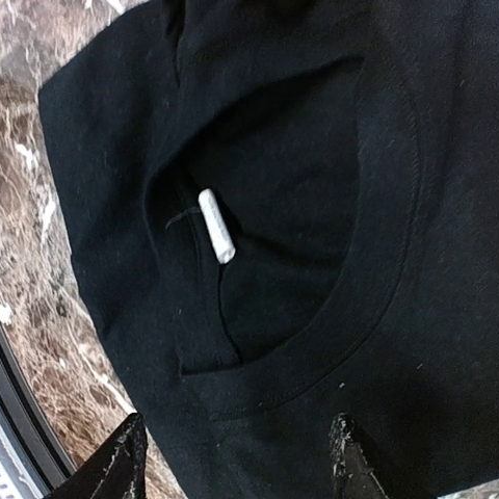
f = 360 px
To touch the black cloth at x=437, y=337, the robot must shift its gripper 0.071 meters to the right, 0.011 meters up and 0.026 meters forward.
